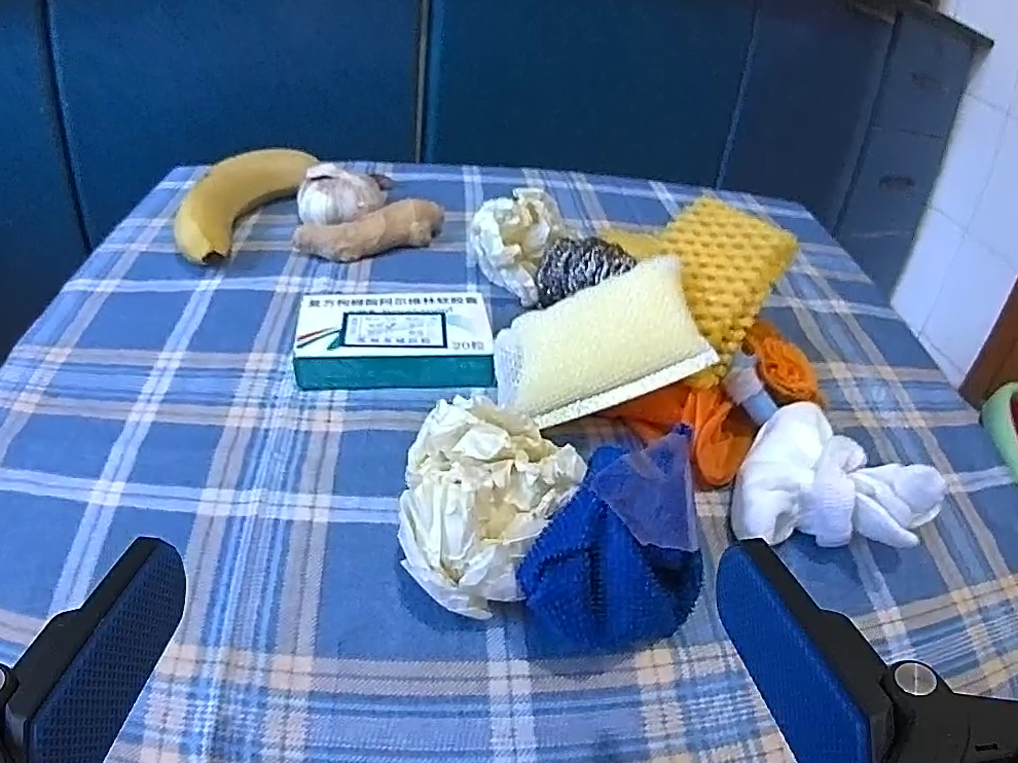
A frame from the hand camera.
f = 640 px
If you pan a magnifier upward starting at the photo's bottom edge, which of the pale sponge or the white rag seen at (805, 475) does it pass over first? the white rag
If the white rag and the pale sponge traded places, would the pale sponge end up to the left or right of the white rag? right
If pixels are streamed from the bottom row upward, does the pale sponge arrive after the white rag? yes
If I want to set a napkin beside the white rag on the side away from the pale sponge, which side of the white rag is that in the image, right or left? right
